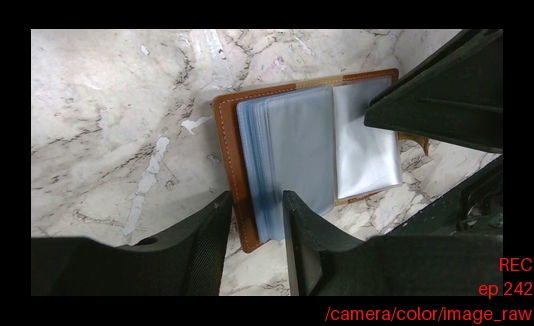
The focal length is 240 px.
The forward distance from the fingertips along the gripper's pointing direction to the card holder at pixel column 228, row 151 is 20 mm.
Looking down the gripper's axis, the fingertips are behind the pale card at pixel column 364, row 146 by 52 mm.
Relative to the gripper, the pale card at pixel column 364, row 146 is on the right.
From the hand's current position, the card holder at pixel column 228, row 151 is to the left.
